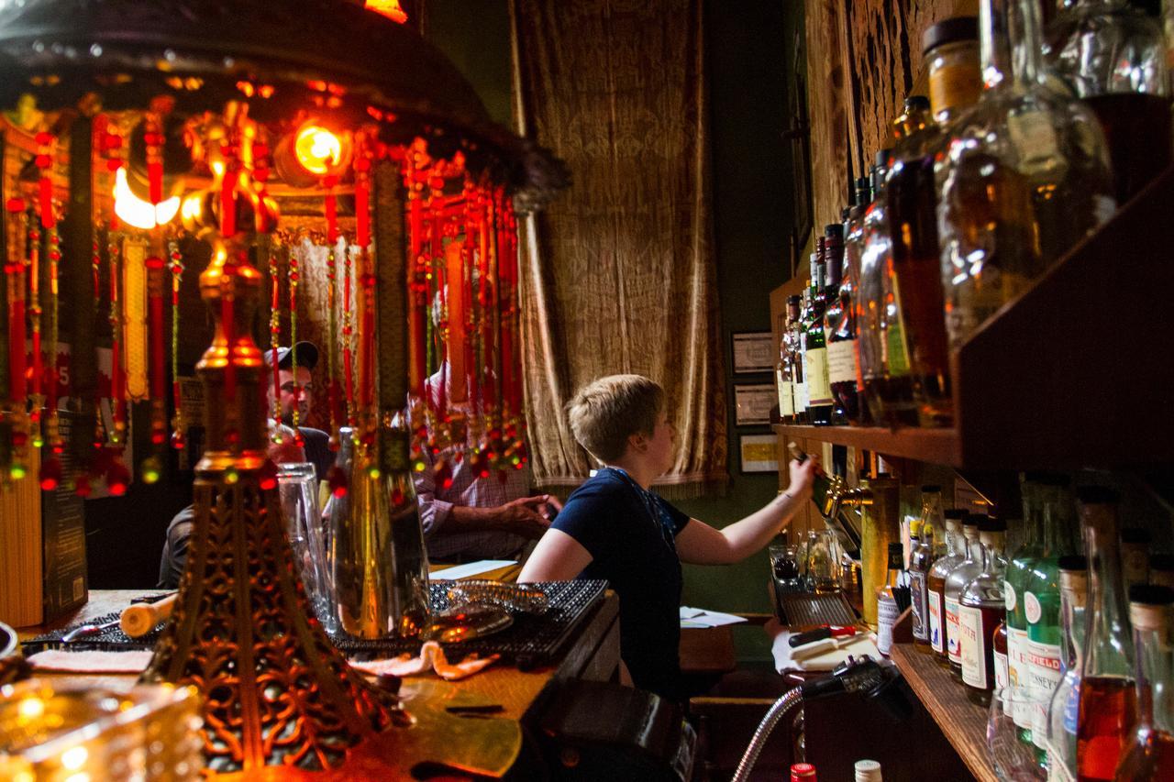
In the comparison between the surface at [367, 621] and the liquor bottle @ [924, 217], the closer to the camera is the liquor bottle @ [924, 217].
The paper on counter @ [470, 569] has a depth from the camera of 220.1 centimeters.
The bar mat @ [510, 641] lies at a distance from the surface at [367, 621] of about 15.9 centimeters.
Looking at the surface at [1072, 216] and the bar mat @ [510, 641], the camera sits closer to the surface at [1072, 216].
